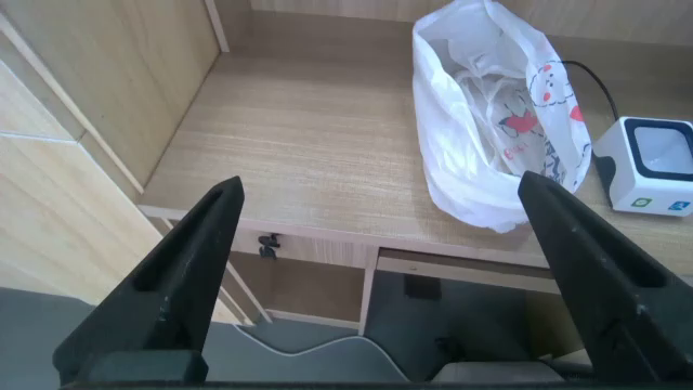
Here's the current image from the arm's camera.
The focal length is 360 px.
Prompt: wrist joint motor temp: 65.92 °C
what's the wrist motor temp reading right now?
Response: The wrist joint motor is reading 65.92 °C.

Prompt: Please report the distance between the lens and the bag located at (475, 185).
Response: It's roughly 37.5 cm from the lens.

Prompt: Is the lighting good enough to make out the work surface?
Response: Yes, the work surface is evenly lit and easy to make out, though the area underneath is darker.

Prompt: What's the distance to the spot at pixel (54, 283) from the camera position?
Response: I'd estimate 88.3 cm.

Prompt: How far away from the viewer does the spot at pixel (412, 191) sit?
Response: That's 46.3 cm.

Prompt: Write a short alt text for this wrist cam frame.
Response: A gripper reaches toward a wooden counter holding a white plastic bag and a small boxy device.

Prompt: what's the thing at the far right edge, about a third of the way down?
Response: a white and black scanner-like device

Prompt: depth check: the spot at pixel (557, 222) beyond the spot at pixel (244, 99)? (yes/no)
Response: no

